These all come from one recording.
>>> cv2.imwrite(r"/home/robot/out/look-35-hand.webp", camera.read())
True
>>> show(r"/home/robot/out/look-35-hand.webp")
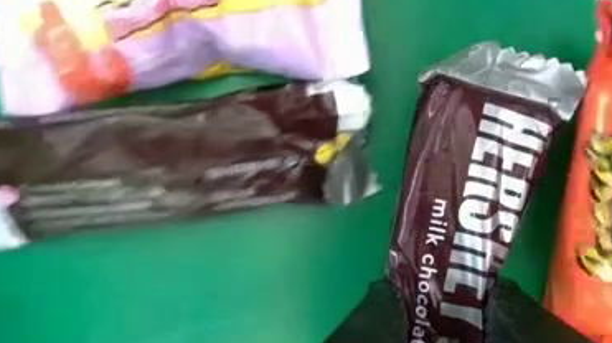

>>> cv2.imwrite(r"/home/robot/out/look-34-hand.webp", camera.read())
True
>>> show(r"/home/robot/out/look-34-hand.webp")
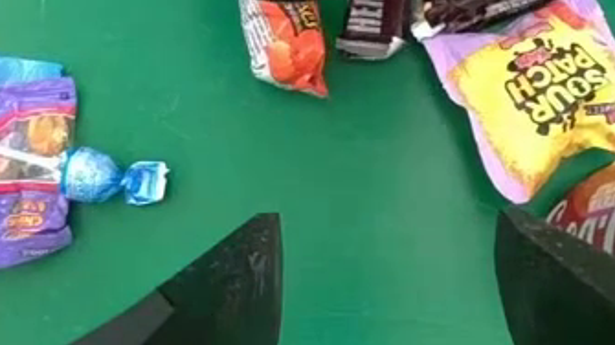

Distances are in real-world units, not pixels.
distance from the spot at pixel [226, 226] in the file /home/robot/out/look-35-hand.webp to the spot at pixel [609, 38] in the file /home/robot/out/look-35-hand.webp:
0.086 meters
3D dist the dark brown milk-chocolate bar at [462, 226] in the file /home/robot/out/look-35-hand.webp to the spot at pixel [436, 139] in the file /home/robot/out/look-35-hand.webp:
0.017 meters
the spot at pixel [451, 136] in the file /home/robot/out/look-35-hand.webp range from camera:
0.097 meters
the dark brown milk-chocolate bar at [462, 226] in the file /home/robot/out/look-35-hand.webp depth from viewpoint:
0.094 meters
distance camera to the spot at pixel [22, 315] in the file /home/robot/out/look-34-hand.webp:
0.247 meters
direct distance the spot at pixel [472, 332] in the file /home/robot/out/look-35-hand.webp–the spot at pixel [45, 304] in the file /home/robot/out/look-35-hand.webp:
0.094 meters
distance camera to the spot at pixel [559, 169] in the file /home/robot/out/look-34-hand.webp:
0.244 meters
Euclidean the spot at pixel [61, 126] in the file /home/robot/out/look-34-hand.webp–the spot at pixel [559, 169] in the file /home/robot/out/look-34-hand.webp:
0.210 meters
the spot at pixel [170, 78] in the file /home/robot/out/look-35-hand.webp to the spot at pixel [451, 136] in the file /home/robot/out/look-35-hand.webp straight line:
0.058 meters
